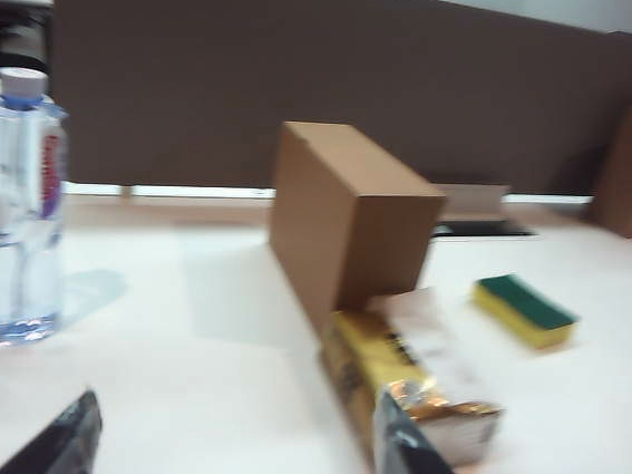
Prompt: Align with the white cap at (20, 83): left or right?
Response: My answer: left.

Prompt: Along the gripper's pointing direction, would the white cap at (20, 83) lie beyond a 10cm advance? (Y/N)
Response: Y

